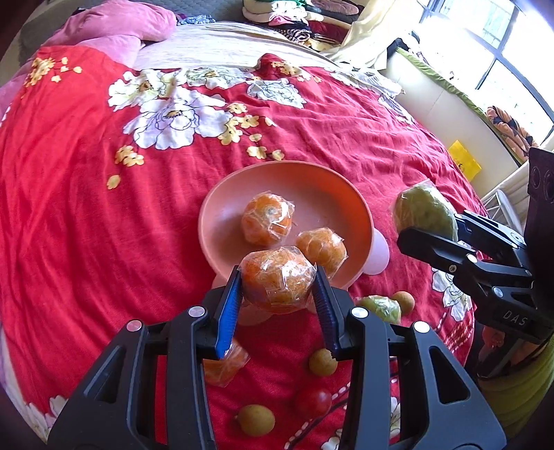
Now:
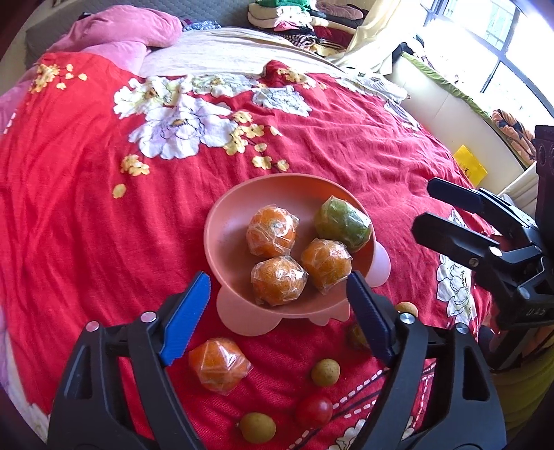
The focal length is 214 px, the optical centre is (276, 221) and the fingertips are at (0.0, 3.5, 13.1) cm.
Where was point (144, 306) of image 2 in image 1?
[138, 297]
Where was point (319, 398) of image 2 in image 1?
[318, 388]
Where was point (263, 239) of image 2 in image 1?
[258, 226]
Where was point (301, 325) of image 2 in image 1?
[298, 314]
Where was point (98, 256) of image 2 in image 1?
[92, 247]
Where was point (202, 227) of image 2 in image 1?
[196, 216]
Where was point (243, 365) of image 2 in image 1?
[240, 355]
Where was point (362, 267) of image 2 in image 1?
[359, 255]
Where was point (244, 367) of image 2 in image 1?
[241, 357]
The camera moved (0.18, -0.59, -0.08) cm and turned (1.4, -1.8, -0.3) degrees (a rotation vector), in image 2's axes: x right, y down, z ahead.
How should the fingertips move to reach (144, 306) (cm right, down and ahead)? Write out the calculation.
Match in image 1: (138, 297)
Lens distortion: too large to triangulate
Depth ≈ 13.3 cm
Right of the camera ≈ -10.2 cm
Down from the camera ≈ 6.6 cm
From the fingertips = (right, down, depth) − fingertips = (-10.2, 6.6, 13.3) − (0.0, 3.5, 13.1) = (-10.2, 3.1, 0.2) cm
Between the fingers? no
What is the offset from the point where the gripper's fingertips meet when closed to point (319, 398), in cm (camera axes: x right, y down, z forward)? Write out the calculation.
Match in image 1: (318, 388)
Lens distortion: too large to triangulate
Depth ≈ 11.8 cm
Right of the camera ≈ 3.3 cm
Down from the camera ≈ 13.4 cm
From the fingertips = (right, down, depth) − fingertips = (3.3, 13.4, 11.8) − (0.0, 3.5, 13.1) = (3.3, 9.9, -1.3) cm
Between the fingers? no
